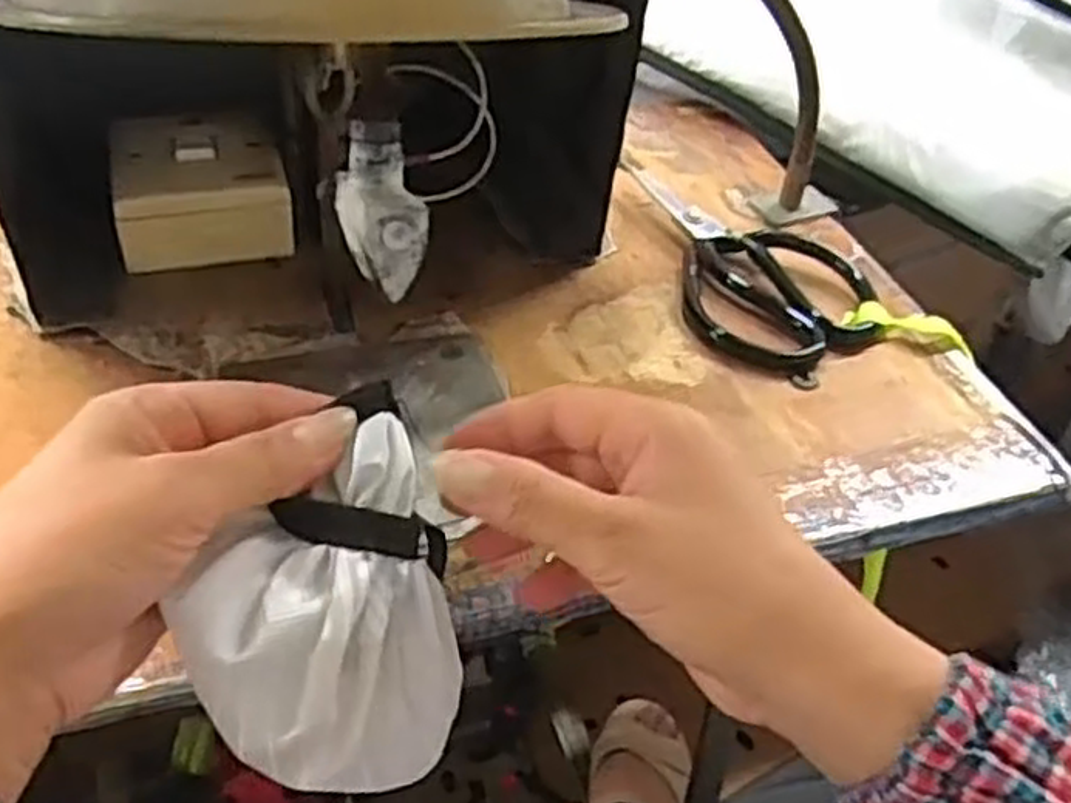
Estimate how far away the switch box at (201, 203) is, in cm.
55.6
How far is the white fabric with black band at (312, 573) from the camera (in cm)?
31.2
